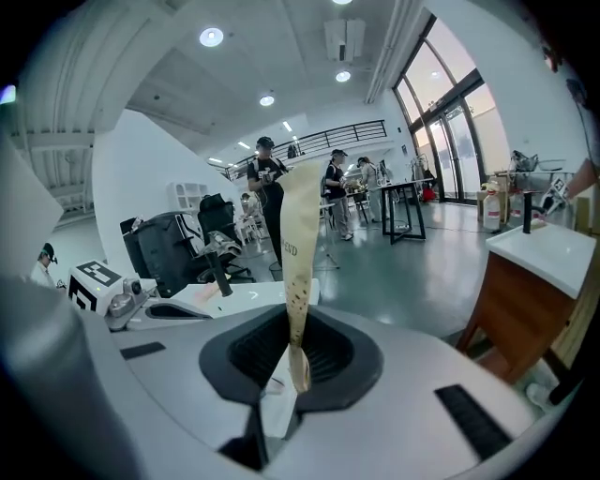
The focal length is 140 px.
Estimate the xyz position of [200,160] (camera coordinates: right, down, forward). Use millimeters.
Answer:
(-2690, -2056, 3114)

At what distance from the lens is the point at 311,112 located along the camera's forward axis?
4.84 m

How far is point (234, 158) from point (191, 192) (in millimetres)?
4585

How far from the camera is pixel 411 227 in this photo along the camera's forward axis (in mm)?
1840

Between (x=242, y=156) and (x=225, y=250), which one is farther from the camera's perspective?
(x=242, y=156)

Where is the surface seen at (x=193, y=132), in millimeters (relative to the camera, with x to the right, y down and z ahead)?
(-4818, -4736, 4683)

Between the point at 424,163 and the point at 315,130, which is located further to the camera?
the point at 315,130

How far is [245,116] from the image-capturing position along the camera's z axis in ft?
15.57

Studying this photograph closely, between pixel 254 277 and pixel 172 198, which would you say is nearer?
pixel 254 277

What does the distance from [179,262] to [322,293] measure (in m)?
1.53

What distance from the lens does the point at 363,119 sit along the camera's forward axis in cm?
456.9

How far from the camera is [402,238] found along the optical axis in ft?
5.62

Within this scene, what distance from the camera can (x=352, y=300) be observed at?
3.132 feet

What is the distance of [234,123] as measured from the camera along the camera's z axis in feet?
16.17

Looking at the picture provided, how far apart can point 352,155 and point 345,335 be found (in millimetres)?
6359

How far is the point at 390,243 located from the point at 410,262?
0.54 metres

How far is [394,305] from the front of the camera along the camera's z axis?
2.541 ft
